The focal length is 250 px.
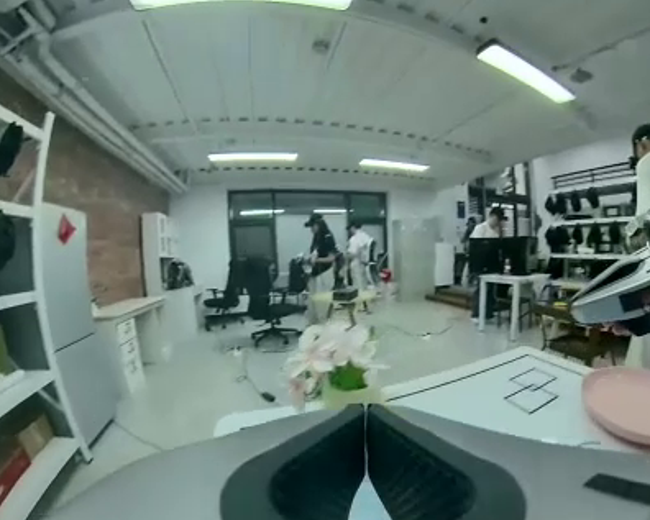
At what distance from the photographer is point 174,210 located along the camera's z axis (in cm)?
472.4

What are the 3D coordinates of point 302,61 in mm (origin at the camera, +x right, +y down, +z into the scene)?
(-262, -1893, 2080)

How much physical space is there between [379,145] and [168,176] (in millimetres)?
3352

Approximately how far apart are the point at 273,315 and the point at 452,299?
3.513 m

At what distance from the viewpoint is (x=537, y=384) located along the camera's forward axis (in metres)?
0.378

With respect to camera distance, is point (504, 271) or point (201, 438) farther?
point (504, 271)

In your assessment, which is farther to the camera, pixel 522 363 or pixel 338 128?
pixel 338 128

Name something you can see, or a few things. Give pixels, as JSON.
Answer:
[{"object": "pink plate", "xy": [642, 407]}]

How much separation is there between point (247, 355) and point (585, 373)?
3.001 meters

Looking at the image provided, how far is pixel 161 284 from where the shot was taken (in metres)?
3.561

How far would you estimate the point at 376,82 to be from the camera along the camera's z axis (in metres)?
2.379

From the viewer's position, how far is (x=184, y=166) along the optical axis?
4408 mm

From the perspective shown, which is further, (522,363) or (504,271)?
(504,271)

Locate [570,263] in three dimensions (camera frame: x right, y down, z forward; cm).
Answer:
(351.3, -3.3, 258.4)

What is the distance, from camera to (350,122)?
3.267 m

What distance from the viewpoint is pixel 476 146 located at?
11.987 ft

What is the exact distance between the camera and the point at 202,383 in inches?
83.53

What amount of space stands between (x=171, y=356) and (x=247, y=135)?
2.978 m
